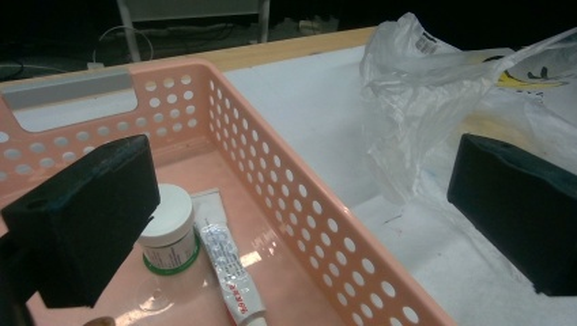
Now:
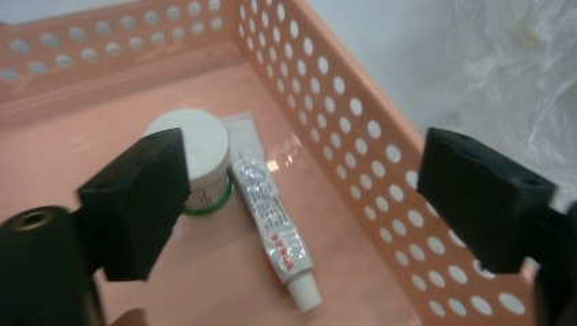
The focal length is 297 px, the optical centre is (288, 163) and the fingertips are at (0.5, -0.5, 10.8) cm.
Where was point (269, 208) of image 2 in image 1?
[229, 263]
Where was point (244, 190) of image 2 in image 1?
[208, 250]
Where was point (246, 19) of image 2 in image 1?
[214, 119]
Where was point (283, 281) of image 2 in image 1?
[238, 324]
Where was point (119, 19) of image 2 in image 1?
[115, 124]
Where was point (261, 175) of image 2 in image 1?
[223, 237]
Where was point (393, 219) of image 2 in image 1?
[344, 282]
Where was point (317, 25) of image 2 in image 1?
[258, 120]
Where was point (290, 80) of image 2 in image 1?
[247, 161]
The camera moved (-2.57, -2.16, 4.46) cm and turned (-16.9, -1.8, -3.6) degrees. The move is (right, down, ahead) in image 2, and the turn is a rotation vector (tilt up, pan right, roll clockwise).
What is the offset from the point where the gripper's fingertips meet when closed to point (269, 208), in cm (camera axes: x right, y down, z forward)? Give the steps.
Match in image 1: (229, 263)
Lens distortion: small
With the camera's turn undone = (229, 263) rotated by (16.9, 1.8, 3.6) degrees = (238, 168)
Parallax in y = 168 - 208 = -40 px
Pixels from centre = 168 - 163 = 5 px
Depth = (focal length * move down - pixels from centre * move ahead) / parallax = (297 * (-2.16) - 5 * 4.46) / (-40) = (-641.52 - 22.3) / (-40) = -663.82 / (-40) = 16.6 cm
Right of the camera = (x - centre x) * depth / focal length = (269 - 288) * 16.6 / 297 = -1.1 cm
Down from the camera = (y - centre y) * depth / focal length = (208 - 163) * 16.6 / 297 = 2.5 cm
From the fingertips = (right, down, depth) - fingertips = (-1.1, 2.5, 16.6) - (0.5, -0.5, 10.8) = (-1.6, 3.0, 5.8) cm
If I closed now, would that point be between the fingertips? no
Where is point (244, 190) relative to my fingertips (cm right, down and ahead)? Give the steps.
Match in image 1: (208, 250)
Lens distortion: small
With the camera's turn undone = (208, 250) rotated by (16.9, 1.8, 3.6) degrees = (218, 155)
Parallax in y = 155 - 190 = -35 px
Pixels from centre = 155 - 163 = -8 px
Depth = (focal length * move down - pixels from centre * move ahead) / parallax = (297 * (-2.16) - (-8) * 4.46) / (-35) = (-641.52 - (-35.68)) / (-35) = -605.84 / (-35) = 17.3 cm
Right of the camera = (x - centre x) * depth / focal length = (244 - 288) * 17.3 / 297 = -2.6 cm
Down from the camera = (y - centre y) * depth / focal length = (190 - 163) * 17.3 / 297 = 1.6 cm
From the fingertips = (right, down, depth) - fingertips = (-2.6, 1.6, 17.3) - (0.5, -0.5, 10.8) = (-3.1, 2.1, 6.5) cm
If I closed now, would that point be between the fingertips? no
